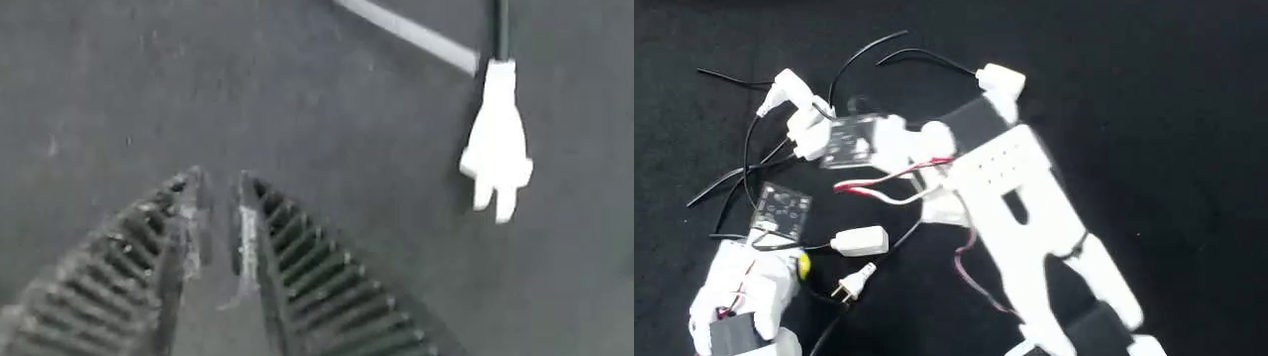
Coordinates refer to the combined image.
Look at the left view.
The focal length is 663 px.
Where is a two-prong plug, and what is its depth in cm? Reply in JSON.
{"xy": [497, 150], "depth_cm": 24.0}
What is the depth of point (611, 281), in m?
0.28
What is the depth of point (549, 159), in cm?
25.0
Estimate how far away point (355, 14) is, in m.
0.22
